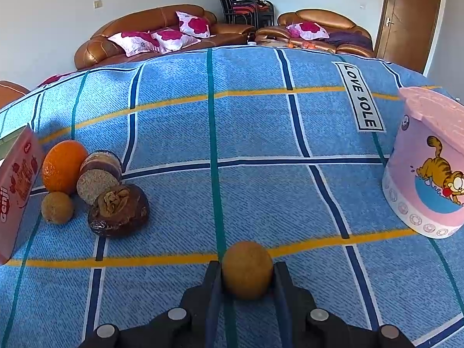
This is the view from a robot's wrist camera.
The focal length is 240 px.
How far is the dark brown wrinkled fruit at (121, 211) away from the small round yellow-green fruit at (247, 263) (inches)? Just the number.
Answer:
3.2
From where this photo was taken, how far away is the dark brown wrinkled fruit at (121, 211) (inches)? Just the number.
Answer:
5.1
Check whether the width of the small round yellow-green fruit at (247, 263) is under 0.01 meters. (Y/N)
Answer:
N.
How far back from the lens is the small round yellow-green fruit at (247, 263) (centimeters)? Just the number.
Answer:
11.0
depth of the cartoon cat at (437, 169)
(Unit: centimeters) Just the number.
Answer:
10.9
